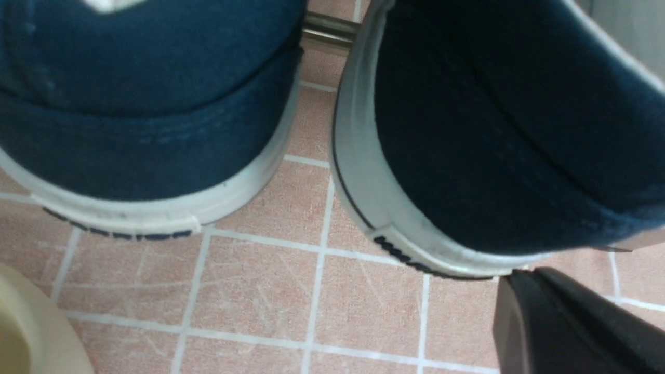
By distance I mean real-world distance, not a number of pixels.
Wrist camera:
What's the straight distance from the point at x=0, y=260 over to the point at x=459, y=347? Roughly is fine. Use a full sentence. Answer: A straight line from the point at x=0, y=260 to the point at x=459, y=347 would be 18 centimeters long.
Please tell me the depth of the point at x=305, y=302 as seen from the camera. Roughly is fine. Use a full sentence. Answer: The camera depth at the point at x=305, y=302 is 19 centimeters.
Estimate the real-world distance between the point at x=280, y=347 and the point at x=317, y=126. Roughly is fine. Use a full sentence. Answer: Taking depth into account, the point at x=280, y=347 and the point at x=317, y=126 are 10 centimeters apart.
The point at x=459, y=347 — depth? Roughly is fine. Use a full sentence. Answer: Measured from the camera, the point at x=459, y=347 is 20 centimeters away.
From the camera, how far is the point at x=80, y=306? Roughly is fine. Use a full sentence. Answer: In this image, the depth of the point at x=80, y=306 is roughly 18 centimeters.
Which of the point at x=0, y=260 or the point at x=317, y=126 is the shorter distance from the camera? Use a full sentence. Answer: Of the point at x=317, y=126 and the point at x=0, y=260, the one nearer the lens is the point at x=0, y=260.
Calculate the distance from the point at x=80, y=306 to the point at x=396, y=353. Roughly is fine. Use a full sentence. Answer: Going straight from the point at x=80, y=306 to the point at x=396, y=353 covers 12 centimeters.
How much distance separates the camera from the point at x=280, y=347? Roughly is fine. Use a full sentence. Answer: The z-distance from the camera to the point at x=280, y=347 is 19 centimeters.
